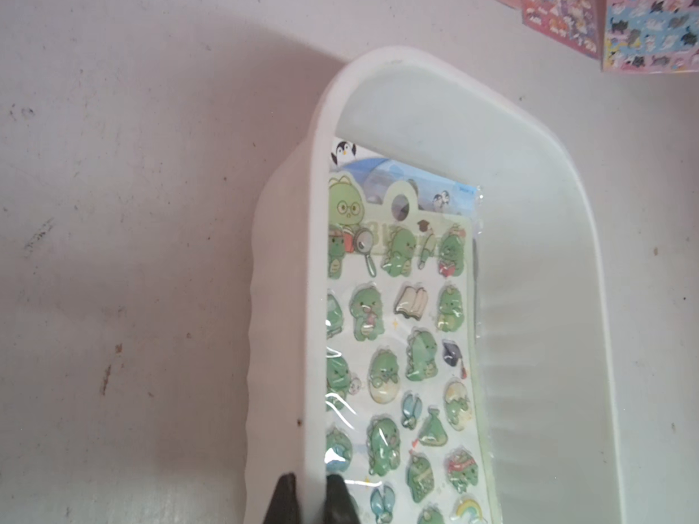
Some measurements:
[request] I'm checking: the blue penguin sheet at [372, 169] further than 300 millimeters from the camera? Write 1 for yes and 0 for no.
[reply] 0
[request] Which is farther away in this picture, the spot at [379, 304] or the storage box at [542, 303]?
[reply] The storage box at [542, 303] is deeper.
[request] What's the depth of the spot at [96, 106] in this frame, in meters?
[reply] Approximately 0.142 meters.
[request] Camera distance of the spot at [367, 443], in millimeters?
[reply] It's about 153 millimeters away.
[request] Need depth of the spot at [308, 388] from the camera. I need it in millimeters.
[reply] Somewhere near 89 millimeters.
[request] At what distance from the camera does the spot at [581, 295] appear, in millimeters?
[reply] 201 millimeters from the camera.
